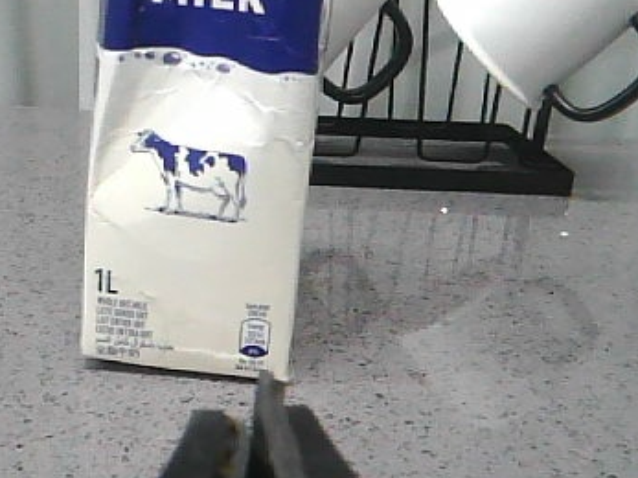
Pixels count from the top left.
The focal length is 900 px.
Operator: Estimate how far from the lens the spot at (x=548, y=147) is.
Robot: roughly 0.701 meters
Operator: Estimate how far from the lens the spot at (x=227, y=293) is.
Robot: roughly 0.304 meters
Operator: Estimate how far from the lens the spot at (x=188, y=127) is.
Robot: roughly 0.287 meters
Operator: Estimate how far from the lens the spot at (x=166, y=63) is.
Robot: roughly 0.282 meters
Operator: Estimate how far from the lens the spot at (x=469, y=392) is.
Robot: roughly 0.331 meters
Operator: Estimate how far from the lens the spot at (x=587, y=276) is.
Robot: roughly 0.454 meters
